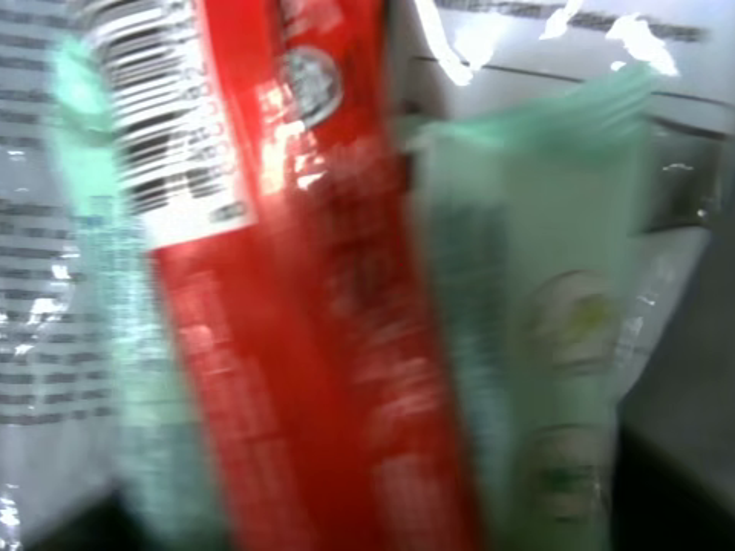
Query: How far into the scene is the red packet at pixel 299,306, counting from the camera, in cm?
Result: 6.3 centimetres
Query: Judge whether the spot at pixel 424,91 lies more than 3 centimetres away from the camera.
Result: Yep
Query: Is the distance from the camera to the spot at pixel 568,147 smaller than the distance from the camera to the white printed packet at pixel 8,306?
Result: Yep
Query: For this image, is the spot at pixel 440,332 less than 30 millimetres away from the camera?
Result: Nope
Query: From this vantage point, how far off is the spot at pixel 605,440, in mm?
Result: 71 millimetres
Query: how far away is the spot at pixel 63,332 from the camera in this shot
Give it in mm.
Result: 93 millimetres
